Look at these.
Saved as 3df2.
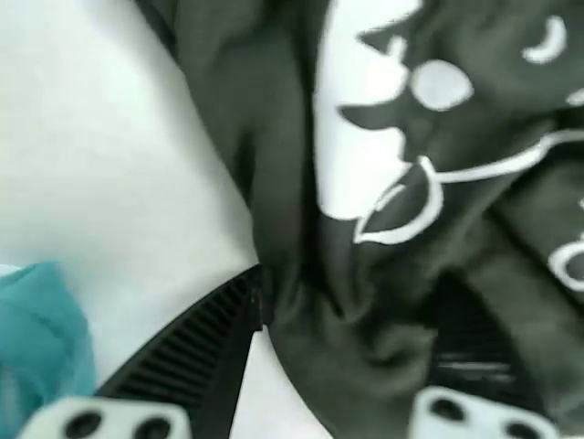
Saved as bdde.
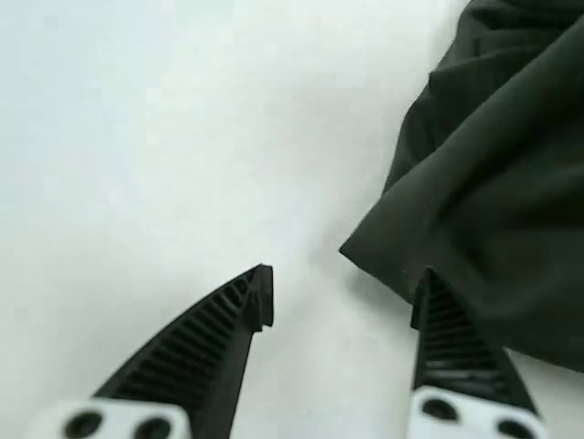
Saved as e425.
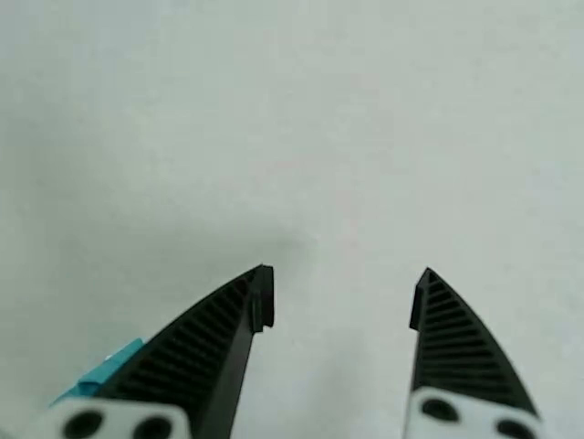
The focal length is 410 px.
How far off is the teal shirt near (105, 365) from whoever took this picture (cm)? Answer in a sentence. From where the picture was taken, the teal shirt near (105, 365) is about 17 cm away.
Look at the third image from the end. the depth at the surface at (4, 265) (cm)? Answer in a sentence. Seen from the camera, the surface at (4, 265) lies at a depth of 12 cm.
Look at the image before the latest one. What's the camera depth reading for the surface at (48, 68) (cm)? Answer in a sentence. By my estimate, the surface at (48, 68) is 23 cm from the camera.
